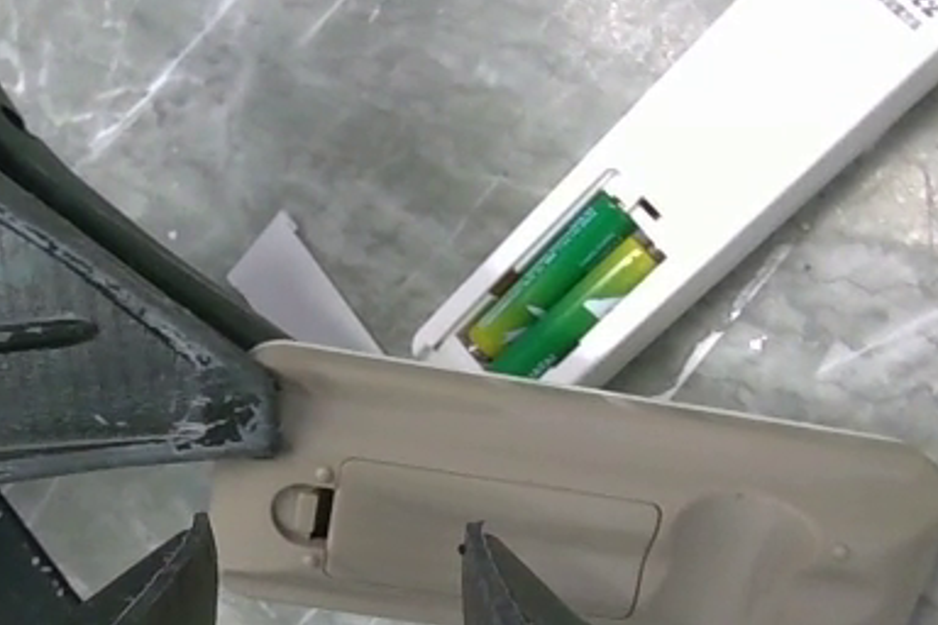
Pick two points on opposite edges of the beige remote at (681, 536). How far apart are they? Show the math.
Real span: about 12.6 cm
Opposite edges: (225, 461), (929, 577)
Span in pixels = sqrt((929 - 225)^2 + (577 - 461)^2) = 713 px
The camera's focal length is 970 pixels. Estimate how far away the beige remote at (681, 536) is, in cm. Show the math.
Depth = focal length * real span / span in pixels = 970 * 12.6 / 713 = 17.1 cm
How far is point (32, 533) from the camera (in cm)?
33.4
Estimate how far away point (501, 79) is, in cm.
23.5
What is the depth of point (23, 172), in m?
0.175
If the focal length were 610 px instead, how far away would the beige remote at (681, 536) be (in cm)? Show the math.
Depth = focal length * real span / span in pixels = 610 * 12.6 / 713 = 10.8 cm
